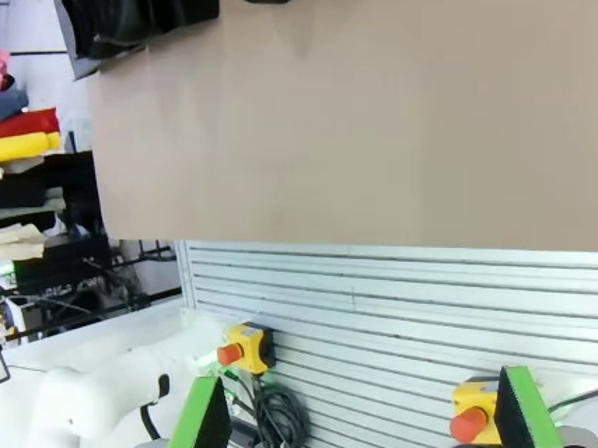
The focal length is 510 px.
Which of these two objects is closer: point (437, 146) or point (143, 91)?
point (437, 146)

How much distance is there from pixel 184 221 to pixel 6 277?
2521mm

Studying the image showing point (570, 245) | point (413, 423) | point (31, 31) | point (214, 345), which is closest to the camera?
point (570, 245)

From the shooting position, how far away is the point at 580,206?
1.287 ft

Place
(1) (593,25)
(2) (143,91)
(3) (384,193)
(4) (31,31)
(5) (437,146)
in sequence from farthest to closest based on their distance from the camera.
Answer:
(4) (31,31) > (2) (143,91) > (3) (384,193) > (5) (437,146) > (1) (593,25)

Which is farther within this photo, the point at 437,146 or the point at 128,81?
the point at 128,81

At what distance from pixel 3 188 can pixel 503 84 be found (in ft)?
6.262

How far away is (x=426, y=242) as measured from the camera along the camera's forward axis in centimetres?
51.5

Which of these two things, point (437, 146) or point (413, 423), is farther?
point (413, 423)

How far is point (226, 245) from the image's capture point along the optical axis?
1012 millimetres

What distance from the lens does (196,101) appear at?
764 millimetres

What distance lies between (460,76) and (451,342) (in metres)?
0.380

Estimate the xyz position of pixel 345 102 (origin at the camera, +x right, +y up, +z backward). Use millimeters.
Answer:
(50, 136, -559)

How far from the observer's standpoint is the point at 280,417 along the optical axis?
3.118ft

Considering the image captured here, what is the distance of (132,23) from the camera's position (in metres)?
0.624

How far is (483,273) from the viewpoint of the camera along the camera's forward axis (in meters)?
0.618

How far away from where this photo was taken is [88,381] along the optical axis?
0.839m

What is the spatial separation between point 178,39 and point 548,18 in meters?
0.581

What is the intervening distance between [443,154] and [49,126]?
6.106 feet

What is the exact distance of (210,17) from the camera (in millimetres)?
681

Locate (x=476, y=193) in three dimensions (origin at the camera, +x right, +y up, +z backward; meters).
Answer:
(0.169, 0.029, -0.465)

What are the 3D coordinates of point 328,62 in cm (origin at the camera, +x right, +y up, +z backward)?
(3.1, 18.6, -56.5)

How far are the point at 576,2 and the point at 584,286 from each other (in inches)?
12.79
